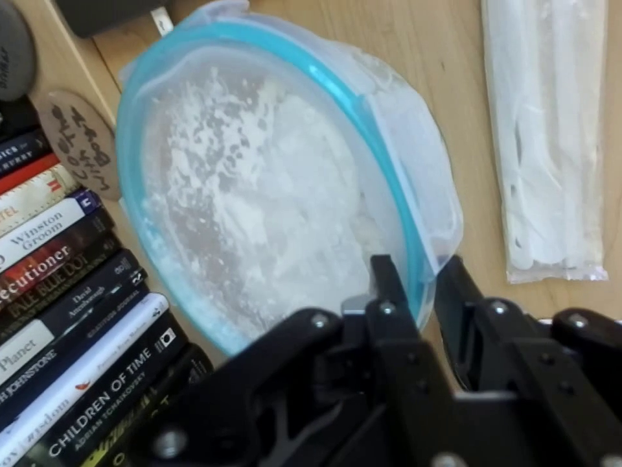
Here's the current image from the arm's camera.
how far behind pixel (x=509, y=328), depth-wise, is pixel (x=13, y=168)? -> 24.0 centimeters
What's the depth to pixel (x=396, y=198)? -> 15.1 centimeters
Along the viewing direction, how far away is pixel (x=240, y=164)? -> 19.7 centimeters
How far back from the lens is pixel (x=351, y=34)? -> 26.1 centimeters
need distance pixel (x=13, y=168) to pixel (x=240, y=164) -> 24.8 centimeters
